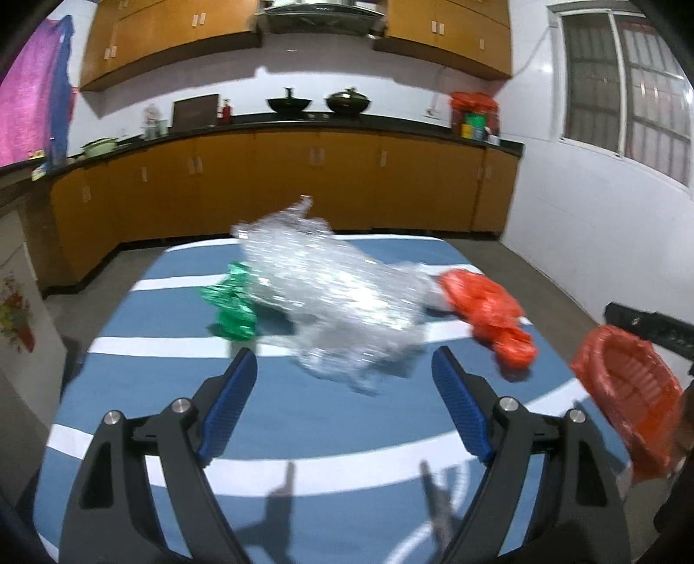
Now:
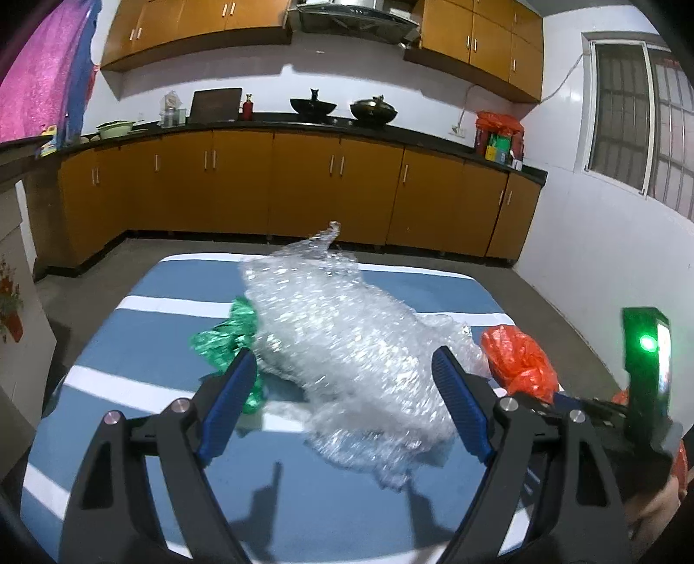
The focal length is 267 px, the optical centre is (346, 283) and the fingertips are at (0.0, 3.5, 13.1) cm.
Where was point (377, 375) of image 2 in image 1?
[349, 303]
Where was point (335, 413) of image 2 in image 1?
[315, 332]
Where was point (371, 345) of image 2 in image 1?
[343, 281]
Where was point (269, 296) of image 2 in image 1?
[255, 247]
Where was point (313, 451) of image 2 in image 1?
[298, 367]
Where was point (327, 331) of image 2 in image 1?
[304, 269]
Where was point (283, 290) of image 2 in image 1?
[267, 243]
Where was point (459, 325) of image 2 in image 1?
[423, 271]
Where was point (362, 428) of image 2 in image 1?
[338, 346]
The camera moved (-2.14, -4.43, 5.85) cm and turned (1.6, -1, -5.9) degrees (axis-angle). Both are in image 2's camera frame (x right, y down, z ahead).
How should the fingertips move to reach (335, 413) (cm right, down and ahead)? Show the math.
Same point in image 1: (315, 332)
Lens distortion: too large to triangulate
Estimated depth ≈ 17.3 cm
Right of the camera ≈ -0.7 cm
Down from the camera ≈ 9.2 cm
From the fingertips = (right, down, depth) - fingertips = (-0.7, 9.2, 17.3) - (0.0, 3.5, 13.1) = (-0.7, 5.7, 4.2) cm
Between the fingers? no
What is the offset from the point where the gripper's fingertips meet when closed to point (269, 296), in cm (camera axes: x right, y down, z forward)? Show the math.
Same point in image 1: (255, 247)
Lens distortion: small
Without the rotation = (255, 247) rotated by (-1.6, 1, 5.9) degrees = (264, 246)
Shift in y = 246 - 296 = -50 px
Pixels from centre = 246 - 283 = -37 px
Depth = (focal length · move down - pixels from centre · move ahead) / shift = (267 · (-4.43) - (-37) · 5.85) / (-50) = (-1182.81 - (-216.45)) / (-50) = -966.36 / (-50) = 19.3 cm
Right of the camera = (x - centre x) · depth / focal length = (269 - 346) · 19.3 / 267 = -5.6 cm
Down from the camera = (y - centre y) · depth / focal length = (296 - 283) · 19.3 / 267 = 0.9 cm
From the fingertips = (right, down, depth) - fingertips = (-5.6, 0.9, 19.3) - (0.0, 3.5, 13.1) = (-5.6, -2.6, 6.2) cm
Between the fingers? no
